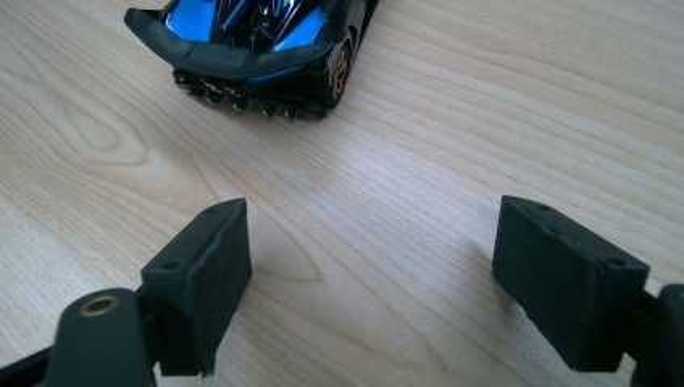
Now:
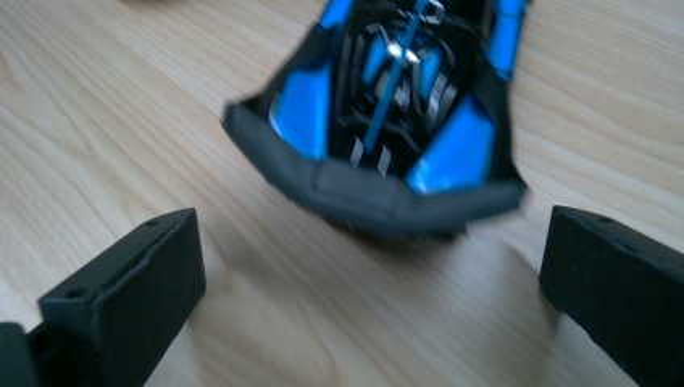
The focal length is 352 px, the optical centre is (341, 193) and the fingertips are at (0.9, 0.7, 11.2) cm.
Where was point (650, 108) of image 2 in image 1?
[489, 31]
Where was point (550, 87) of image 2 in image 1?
[415, 21]
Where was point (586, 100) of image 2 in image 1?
[441, 27]
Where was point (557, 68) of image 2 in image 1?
[422, 7]
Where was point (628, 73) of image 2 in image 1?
[476, 8]
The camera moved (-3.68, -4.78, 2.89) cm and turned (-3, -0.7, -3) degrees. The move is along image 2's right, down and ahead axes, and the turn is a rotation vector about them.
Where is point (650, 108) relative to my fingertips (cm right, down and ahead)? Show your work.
In image 1: (489, 31)
Lens distortion: small
With the camera's turn undone = (489, 31) rotated by (3, 0.7, 3) degrees = (507, 16)
Disparity in x = 507 − 650 = -143 px
Pixels from centre = 507 − 341 = 166 px
Depth = (focal length × move right − pixels from centre × move ahead) / disparity = (352 × (-3.68) − 166 × 2.89) / (-143) = (-1295.36 − 479.74) / (-143) = -1775.1 / (-143) = 12.4 cm
Right of the camera = (x − centre x) × depth / focal length = (650 − 341) × 12.4 / 352 = 10.9 cm
Down from the camera = (y − centre y) × depth / focal length = (108 − 193) × 12.4 / 352 = -3.0 cm
Offset = (right, down, depth) − fingertips = (10.9, -3.0, 12.4) − (0.9, 0.7, 11.2) = (10.0, -3.7, 1.2) cm
If I closed now, would that point be between the fingertips? no
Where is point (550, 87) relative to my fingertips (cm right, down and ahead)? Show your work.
In image 1: (415, 21)
Lens distortion: small
With the camera's turn undone = (415, 21) rotated by (3, 0.7, 3) degrees = (431, 1)
Disparity in x = 431 − 550 = -119 px
Pixels from centre = 431 − 341 = 90 px
Depth = (focal length × move right − pixels from centre × move ahead) / disparity = (352 × (-3.68) − 90 × 2.89) / (-119) = (-1295.36 − 260.1) / (-119) = -1555.46 / (-119) = 13.1 cm
Right of the camera = (x − centre x) × depth / focal length = (550 − 341) × 13.1 / 352 = 7.8 cm
Down from the camera = (y − centre y) × depth / focal length = (87 − 193) × 13.1 / 352 = -3.9 cm
Offset = (right, down, depth) − fingertips = (7.8, -3.9, 13.1) − (0.9, 0.7, 11.2) = (6.9, -4.6, 1.9) cm
If I closed now, would that point be between the fingertips? no
